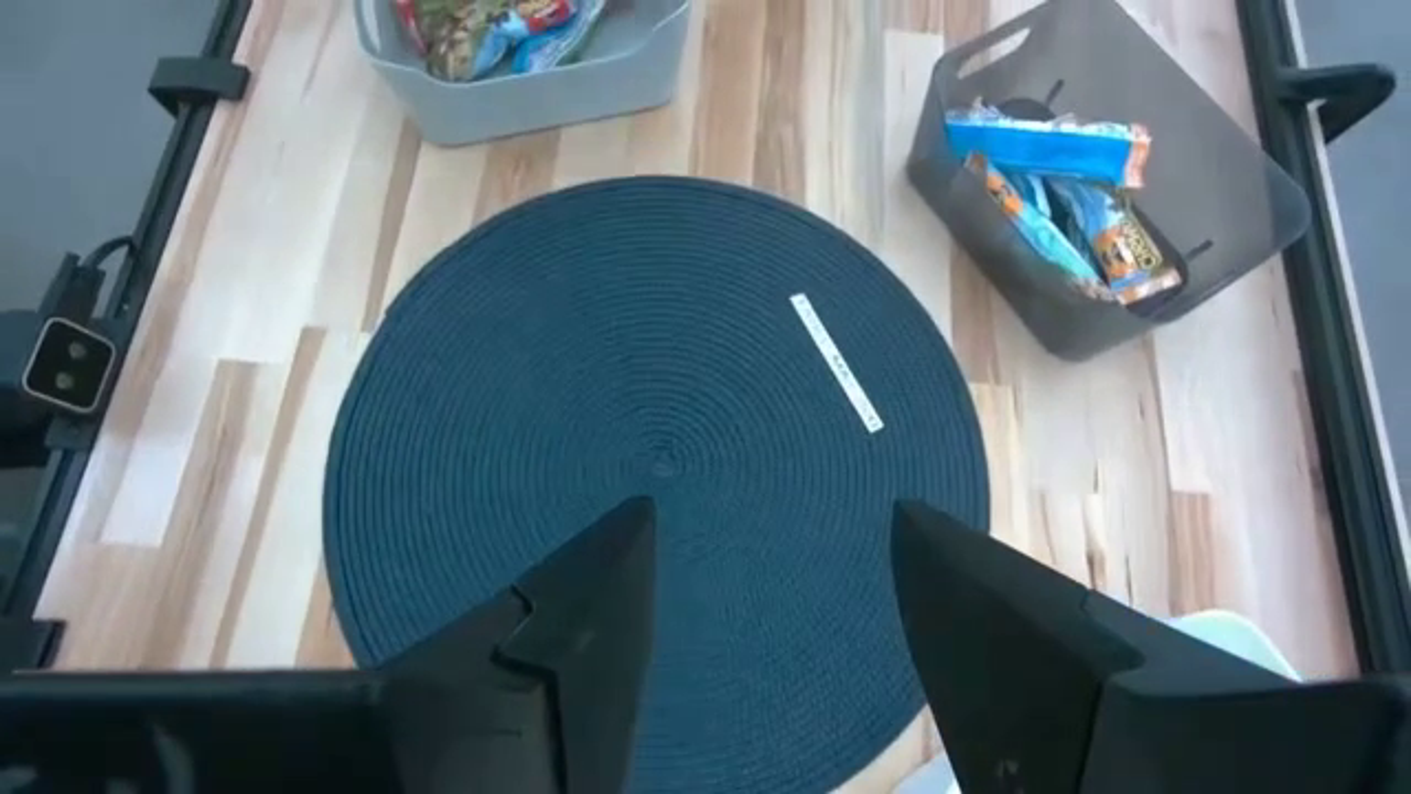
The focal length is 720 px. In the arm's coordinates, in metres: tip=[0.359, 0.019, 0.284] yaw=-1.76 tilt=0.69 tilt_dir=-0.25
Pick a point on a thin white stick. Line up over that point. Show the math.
Thin white stick: pixel (838, 362)
Going straight down, the gripper lands at: (698, 612)
Error right in the image ≈ 0.084 m
Error up in the image ≈ 0.147 m
Image right, in the arm's axes = (cos(yaw), sin(yaw)) = (cos(-1.76), sin(-1.76)) = (-0.188, -0.982)
Image up, in the arm's axes = (-sin(yaw), cos(yaw)) = (0.982, -0.188)
Move = error right × image right + error up × image up = 0.084 × (-0.188, -0.982) + 0.147 × (0.982, -0.188) = (0.129, -0.110) m
Target = tip + move = (0.359, 0.019) + (0.129, -0.110) = (0.488, -0.091) m
Distance to move = √(0.129² + (-0.110)²) = 0.170 m
Lined up to begin with (within 0.02 m)? 0.170 ≥ 0.02, so no
